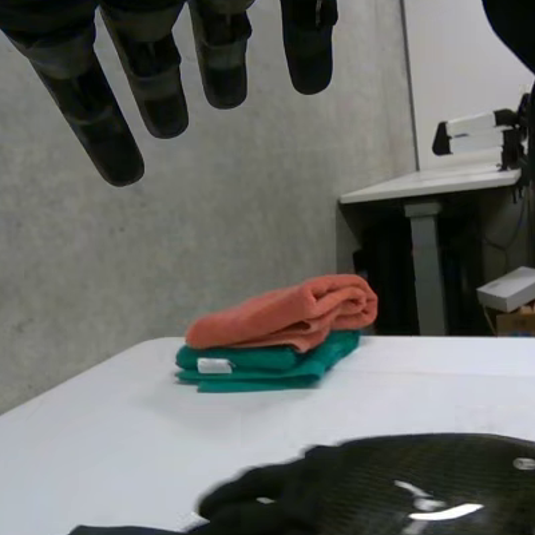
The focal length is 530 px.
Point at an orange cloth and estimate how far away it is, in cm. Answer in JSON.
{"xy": [297, 314], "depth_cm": 62.7}
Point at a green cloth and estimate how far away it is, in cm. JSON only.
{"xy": [313, 364], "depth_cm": 64.2}
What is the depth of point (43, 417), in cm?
68.9
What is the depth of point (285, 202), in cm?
148.4
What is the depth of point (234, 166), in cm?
125.8
